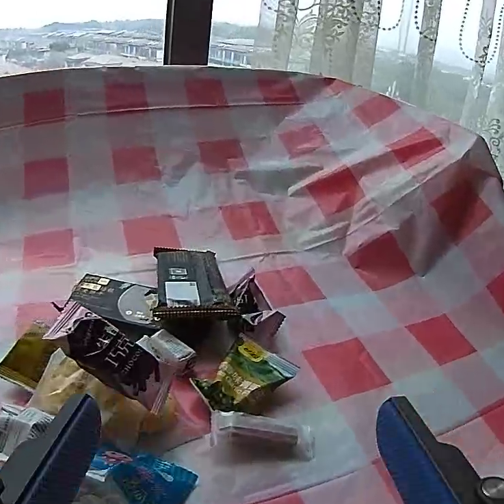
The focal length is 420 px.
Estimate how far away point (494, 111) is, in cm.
86.7
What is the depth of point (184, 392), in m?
0.292
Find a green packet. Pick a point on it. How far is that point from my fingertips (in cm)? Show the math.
Where the fingertips would meet: at (235, 396), depth ≈ 13.1 cm
Green packet: at (249, 370), depth ≈ 29.4 cm
Forward = object depth − fingertip depth = 29.4 − 13.1 = 16.3 cm
Right of the fingertips ≈ 1.0 cm
Down from the fingertips ≈ 2.5 cm
Distance = √(forward² + right² + down²) = √(16.3² + 1.0² + 2.5²) = 16.5 cm
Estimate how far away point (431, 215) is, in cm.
41.3
